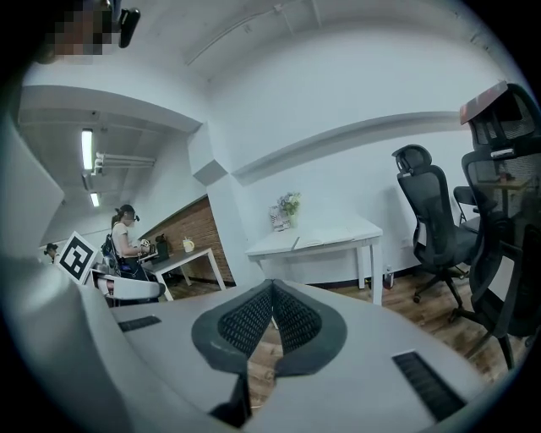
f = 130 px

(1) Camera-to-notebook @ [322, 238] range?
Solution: I'd say 64.1 centimetres.
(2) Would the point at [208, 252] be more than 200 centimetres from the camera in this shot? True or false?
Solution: false
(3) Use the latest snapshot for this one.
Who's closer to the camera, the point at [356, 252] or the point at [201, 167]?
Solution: the point at [356, 252]
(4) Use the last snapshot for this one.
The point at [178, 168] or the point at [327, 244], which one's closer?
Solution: The point at [327, 244], it seems.
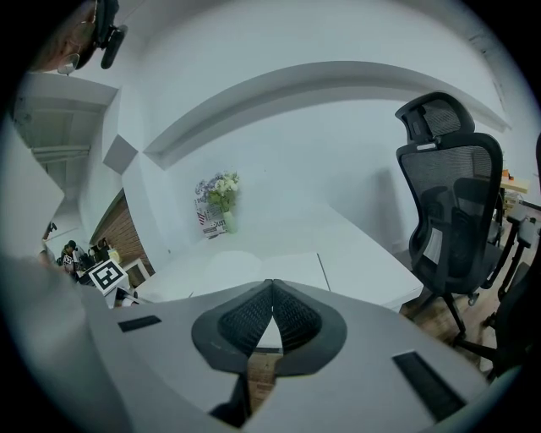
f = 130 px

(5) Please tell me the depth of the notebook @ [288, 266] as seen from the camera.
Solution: It's 28.6 centimetres away.
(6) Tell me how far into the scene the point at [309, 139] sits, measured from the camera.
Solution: Estimated at 59.5 centimetres.
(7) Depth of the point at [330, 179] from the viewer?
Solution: The point at [330, 179] sits about 63.2 centimetres away.
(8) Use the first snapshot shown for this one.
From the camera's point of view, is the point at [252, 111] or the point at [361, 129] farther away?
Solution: The point at [252, 111], I'd say.
